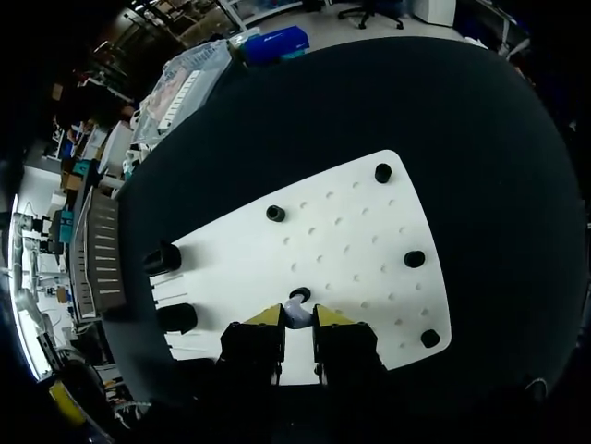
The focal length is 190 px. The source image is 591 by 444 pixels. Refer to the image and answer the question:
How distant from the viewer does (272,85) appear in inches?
6.83

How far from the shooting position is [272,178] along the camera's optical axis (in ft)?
0.521

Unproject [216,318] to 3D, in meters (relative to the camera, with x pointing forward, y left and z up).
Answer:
(0.155, 0.076, -0.079)

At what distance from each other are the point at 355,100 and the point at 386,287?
159 millimetres

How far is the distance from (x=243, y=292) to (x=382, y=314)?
4.24 inches

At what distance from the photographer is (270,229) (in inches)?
5.75

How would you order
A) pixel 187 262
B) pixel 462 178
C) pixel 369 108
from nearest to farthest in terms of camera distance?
pixel 462 178 → pixel 369 108 → pixel 187 262

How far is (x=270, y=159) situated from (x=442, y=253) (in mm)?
160

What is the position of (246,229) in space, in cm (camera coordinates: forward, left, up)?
(15.3, 4.3, 0.2)

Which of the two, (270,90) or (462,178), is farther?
(270,90)

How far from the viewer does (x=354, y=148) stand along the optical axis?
14.0 centimetres

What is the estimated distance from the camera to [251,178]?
16.5cm

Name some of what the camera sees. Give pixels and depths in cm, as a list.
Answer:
- small white earbud (298, 322): 8.9 cm
- black peg (300, 291): 12.4 cm
- white pegboard (369, 230): 12.4 cm

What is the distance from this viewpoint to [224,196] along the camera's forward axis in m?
0.173

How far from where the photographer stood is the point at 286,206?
0.144 m

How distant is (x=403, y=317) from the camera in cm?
11.1

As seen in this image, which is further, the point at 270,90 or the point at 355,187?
the point at 270,90

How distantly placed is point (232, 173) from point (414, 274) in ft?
0.575
